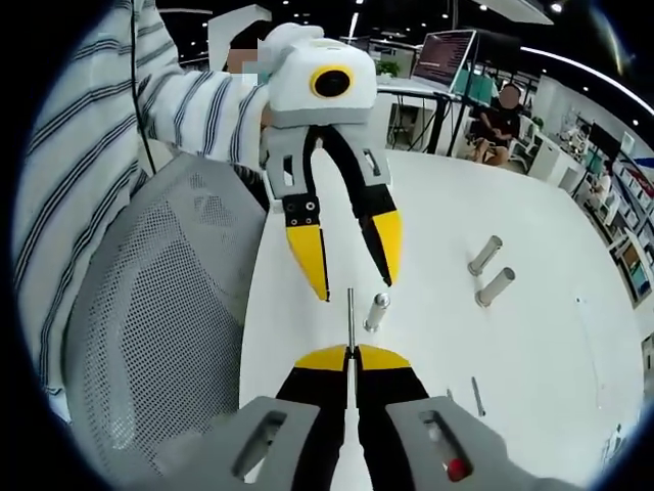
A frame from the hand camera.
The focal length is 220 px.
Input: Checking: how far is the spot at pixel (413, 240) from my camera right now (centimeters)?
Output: Roughly 30.5 centimeters
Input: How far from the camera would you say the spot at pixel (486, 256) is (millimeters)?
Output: Roughly 240 millimeters
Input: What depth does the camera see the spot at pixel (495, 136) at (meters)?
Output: Roughly 1.486 meters
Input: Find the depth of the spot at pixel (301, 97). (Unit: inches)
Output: Roughly 4.5 inches
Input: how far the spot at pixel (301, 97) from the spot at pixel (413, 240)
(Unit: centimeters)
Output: Roughly 24.7 centimeters
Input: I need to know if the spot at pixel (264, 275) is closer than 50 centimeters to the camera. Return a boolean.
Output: True
